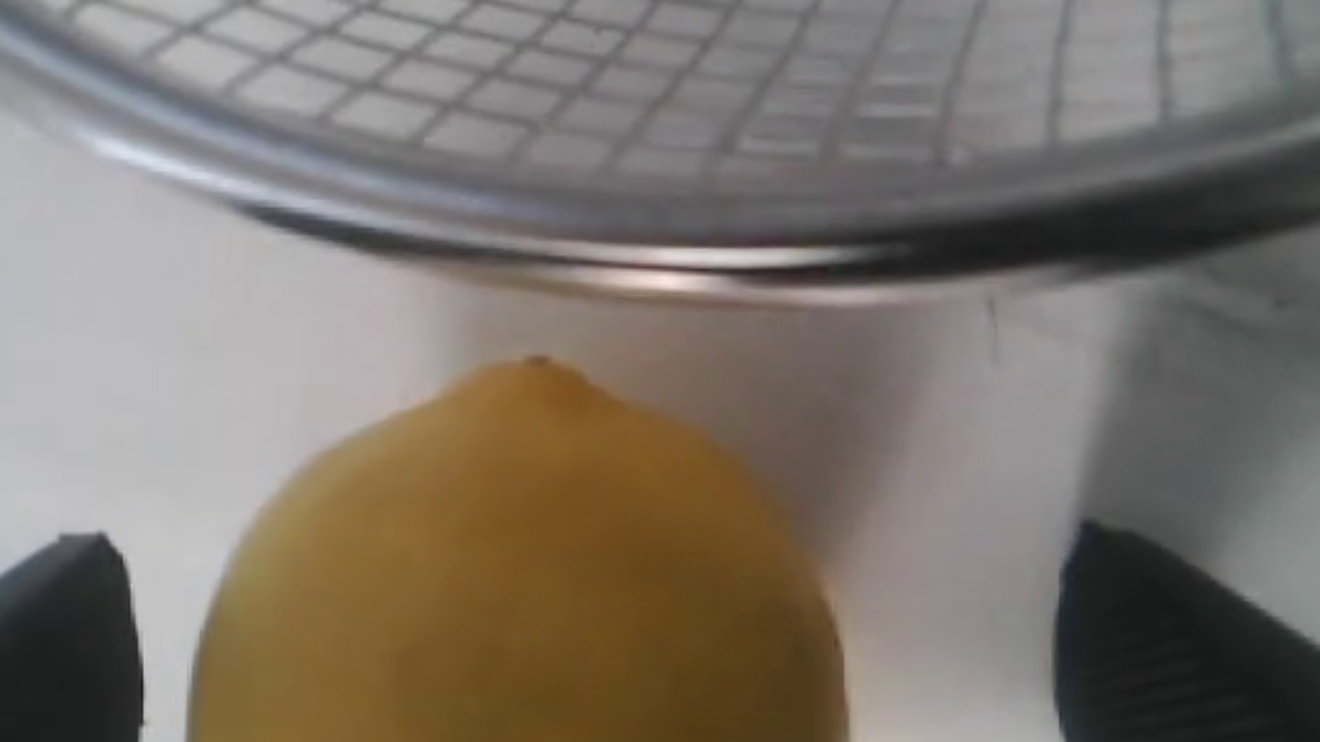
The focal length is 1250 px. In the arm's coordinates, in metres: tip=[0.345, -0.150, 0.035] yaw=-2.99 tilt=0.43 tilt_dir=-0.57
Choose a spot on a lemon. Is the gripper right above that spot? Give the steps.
Lemon: pixel (518, 679)
Spot straight below the gripper: (602, 621)
Offset right in the image ≈ 0.003 m
Offset up in the image ≈ 0.006 m, after correcting for the viewing angle (in raw pixels, the point is below the landing spot)
Image right, in the arm's axes = (cos(yaw), sin(yaw)) = (cos(-2.99), sin(-2.99)) = (-0.989, -0.151)
Image up, in the arm's axes = (-sin(yaw), cos(yaw)) = (0.151, -0.989)
Move = offset right * image right + offset up * image up = 0.003 * (-0.989, -0.151) + 0.006 * (0.151, -0.989) = (-0.002, -0.006) m
Target = tip + move = (0.345, -0.150) + (-0.002, -0.006) = (0.343, -0.156) m
Distance to move = sqrt((-0.002)^2 + (-0.006)^2) = 0.006 m
Lined up (within 0.02 m)? 0.006 < 0.02, so yes
